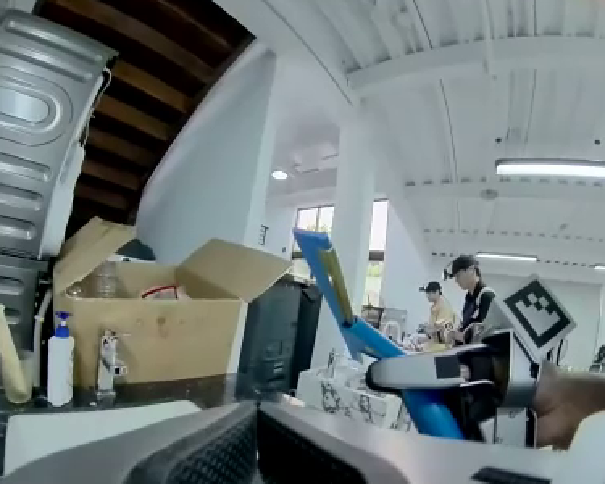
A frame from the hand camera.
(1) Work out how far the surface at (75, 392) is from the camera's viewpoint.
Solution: Approx. 332 millimetres.
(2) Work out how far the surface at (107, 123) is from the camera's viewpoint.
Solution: Approx. 1406 millimetres.
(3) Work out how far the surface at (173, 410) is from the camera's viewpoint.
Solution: Approx. 436 millimetres.
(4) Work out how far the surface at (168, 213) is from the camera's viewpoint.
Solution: Approx. 1709 millimetres.
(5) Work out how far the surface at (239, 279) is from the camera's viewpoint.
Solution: Approx. 892 millimetres.
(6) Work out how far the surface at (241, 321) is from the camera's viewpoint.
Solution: Approx. 1045 millimetres.
